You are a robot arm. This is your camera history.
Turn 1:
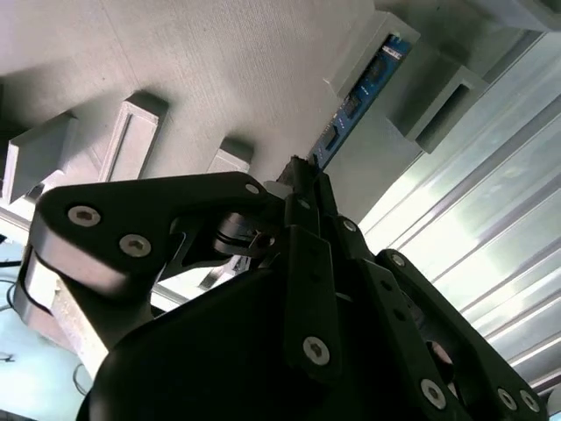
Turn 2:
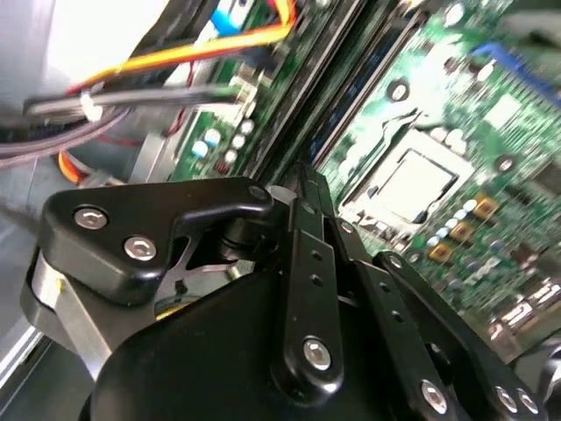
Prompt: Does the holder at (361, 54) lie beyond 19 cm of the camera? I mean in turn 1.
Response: No.

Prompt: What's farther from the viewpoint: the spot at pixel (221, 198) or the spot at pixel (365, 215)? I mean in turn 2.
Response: The spot at pixel (365, 215).

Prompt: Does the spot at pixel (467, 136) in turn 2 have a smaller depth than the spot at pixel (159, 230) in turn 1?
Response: No.

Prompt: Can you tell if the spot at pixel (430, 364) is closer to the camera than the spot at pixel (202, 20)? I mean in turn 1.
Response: Yes.

